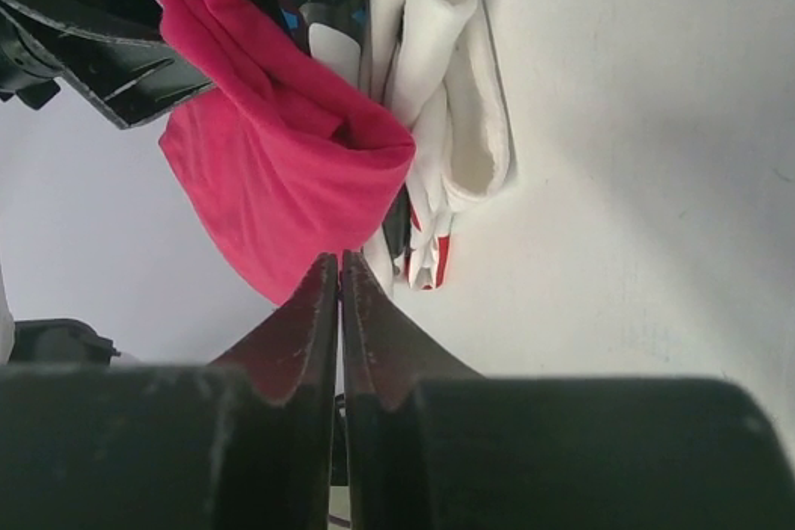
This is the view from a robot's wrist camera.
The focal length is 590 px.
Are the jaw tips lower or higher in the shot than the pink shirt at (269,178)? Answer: lower
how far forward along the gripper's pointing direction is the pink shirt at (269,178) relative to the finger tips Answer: around 83 mm
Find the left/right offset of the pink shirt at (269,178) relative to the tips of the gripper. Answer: left 31 mm
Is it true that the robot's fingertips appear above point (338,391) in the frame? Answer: yes
